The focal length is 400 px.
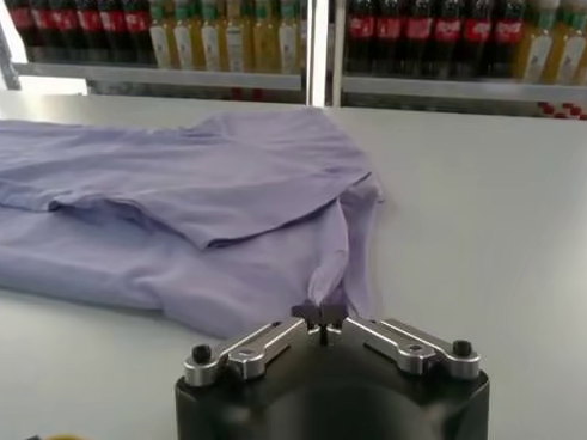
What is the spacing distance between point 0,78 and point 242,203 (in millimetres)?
2256

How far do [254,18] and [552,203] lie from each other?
939 mm

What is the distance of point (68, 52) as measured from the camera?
1194 millimetres

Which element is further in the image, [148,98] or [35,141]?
[148,98]

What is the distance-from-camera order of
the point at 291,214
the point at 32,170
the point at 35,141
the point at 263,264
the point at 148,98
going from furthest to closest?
the point at 148,98
the point at 35,141
the point at 32,170
the point at 291,214
the point at 263,264

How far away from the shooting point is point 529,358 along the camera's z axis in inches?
8.62

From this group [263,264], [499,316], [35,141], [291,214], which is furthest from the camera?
[35,141]

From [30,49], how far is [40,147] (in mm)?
998

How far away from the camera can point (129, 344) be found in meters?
0.238

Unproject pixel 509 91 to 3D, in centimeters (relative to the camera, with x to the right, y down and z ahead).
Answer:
(54.4, -32.3, 97.4)

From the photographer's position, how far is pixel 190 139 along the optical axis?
0.483 metres

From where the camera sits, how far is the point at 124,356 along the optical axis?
0.757 feet

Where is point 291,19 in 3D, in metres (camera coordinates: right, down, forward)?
(-0.006, -0.516, 1.026)

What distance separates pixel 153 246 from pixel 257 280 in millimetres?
92

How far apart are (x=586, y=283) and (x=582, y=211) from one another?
109 mm

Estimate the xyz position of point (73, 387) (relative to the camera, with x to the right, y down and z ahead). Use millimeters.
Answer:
(-117, 90, 214)

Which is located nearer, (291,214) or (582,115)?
(291,214)

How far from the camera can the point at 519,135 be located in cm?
49.7

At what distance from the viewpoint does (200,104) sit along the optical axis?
1.997 feet

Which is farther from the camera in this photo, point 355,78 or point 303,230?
point 355,78

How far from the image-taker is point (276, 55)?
1075 mm

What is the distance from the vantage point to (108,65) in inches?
45.96

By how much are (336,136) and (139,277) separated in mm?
300
